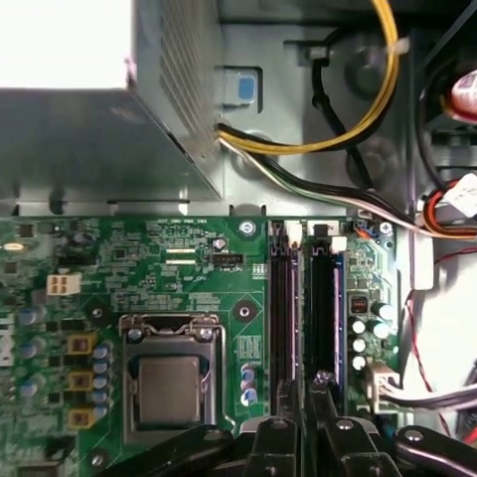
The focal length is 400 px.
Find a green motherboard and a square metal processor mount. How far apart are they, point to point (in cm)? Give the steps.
Green motherboard: at (117, 333), depth: about 20.0 cm
Square metal processor mount: at (168, 380), depth: about 19.7 cm
Difference in the image plane: about 3.5 cm
Depth difference = 20.0 - 19.7 = 0.3 cm
Distance = sqrt(difference in the image plane^2 + depth difference^2) = sqrt(3.5^2 + 0.3^2) = 3.5 cm
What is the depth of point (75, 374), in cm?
19.2
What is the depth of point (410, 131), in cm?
21.8
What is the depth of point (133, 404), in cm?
19.6
